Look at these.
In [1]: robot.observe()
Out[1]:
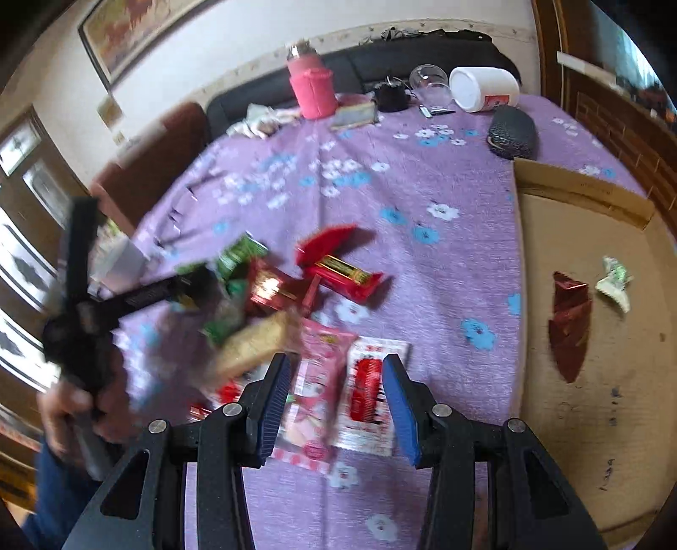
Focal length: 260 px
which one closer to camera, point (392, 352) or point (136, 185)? point (392, 352)
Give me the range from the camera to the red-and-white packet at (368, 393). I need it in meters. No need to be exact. 0.14
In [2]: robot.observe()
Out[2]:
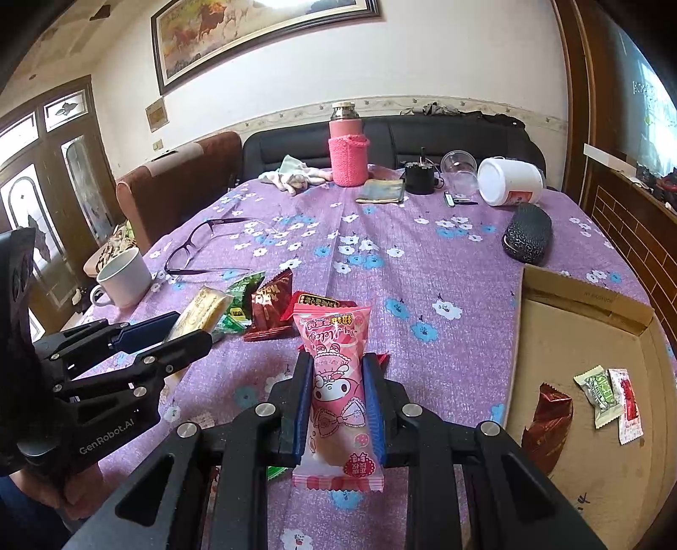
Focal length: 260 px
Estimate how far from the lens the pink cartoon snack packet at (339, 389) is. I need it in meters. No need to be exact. 0.11
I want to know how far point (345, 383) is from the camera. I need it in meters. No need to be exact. 0.11
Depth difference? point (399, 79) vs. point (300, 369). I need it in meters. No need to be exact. 1.03
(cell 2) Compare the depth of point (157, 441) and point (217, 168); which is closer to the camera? point (157, 441)
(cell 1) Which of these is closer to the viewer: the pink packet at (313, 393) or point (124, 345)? pink packet at (313, 393)
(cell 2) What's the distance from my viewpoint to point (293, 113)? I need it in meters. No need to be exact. 1.44
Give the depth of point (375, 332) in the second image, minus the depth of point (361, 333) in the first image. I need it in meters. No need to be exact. 0.04
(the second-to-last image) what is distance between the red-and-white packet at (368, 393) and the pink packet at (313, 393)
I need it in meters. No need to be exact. 0.03
